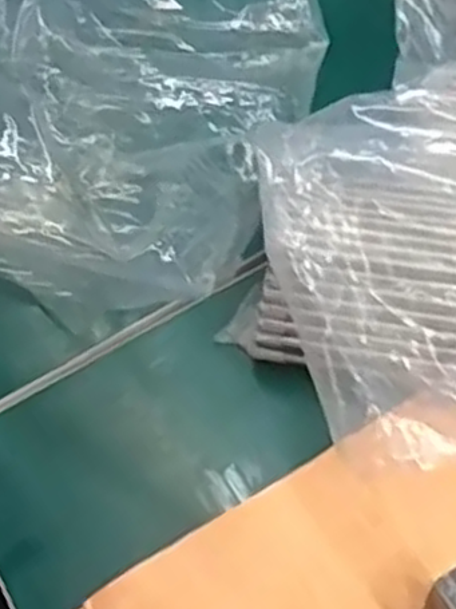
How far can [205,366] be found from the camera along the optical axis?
0.46 meters

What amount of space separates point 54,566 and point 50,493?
35 mm

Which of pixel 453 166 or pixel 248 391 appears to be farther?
pixel 248 391

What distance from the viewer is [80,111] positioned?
569 mm

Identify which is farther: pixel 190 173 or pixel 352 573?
pixel 190 173

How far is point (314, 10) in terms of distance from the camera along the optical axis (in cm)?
59.9

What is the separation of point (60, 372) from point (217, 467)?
97 mm

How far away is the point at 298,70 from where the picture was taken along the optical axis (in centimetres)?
58.6

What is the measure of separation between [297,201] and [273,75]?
8.84 inches

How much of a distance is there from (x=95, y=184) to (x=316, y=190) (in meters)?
0.18

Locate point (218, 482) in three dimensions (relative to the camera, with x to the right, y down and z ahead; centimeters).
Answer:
(-0.6, 8.3, 41.8)

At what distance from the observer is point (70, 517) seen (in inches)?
16.11

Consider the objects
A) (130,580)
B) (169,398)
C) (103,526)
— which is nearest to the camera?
(130,580)

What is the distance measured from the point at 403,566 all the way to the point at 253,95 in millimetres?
304

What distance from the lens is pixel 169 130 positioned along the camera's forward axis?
544 mm

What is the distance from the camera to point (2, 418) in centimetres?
43.8

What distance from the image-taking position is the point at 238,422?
442 millimetres

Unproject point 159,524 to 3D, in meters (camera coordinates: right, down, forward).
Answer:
(-0.033, 0.100, 0.408)

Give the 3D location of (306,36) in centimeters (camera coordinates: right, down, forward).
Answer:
(5.7, -19.2, 59.6)

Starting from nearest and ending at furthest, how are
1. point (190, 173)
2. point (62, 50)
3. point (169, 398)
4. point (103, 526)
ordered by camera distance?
point (103, 526), point (169, 398), point (190, 173), point (62, 50)

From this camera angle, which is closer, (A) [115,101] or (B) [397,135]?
(B) [397,135]

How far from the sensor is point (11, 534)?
1.309ft

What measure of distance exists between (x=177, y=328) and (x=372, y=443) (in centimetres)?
12.2
